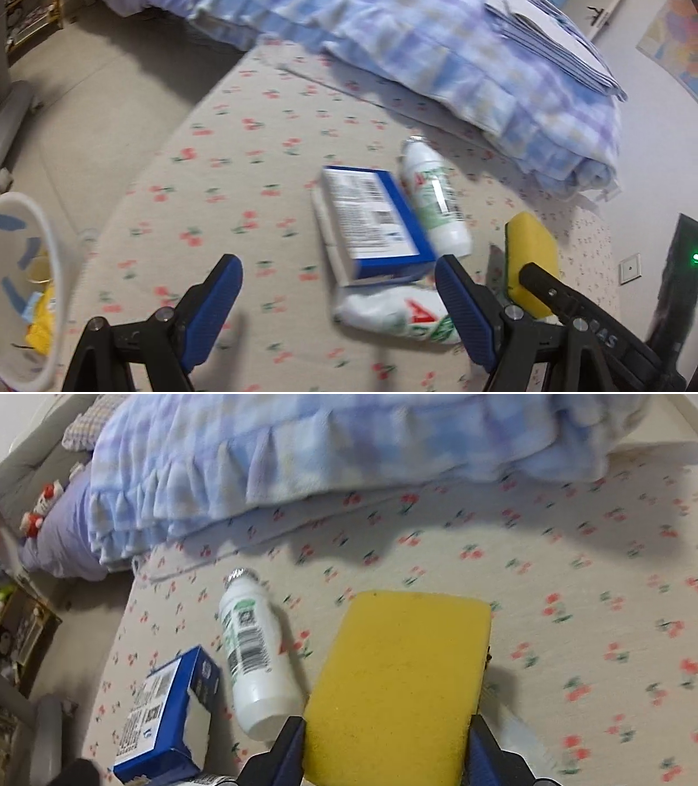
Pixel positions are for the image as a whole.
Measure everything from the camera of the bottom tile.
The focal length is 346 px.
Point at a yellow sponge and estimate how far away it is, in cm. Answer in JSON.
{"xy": [401, 701], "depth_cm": 11.7}
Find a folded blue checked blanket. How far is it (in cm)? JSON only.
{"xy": [384, 400], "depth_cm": 16.7}
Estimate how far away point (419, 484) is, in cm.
23.4
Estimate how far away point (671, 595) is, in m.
0.154
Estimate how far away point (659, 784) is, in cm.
11.4
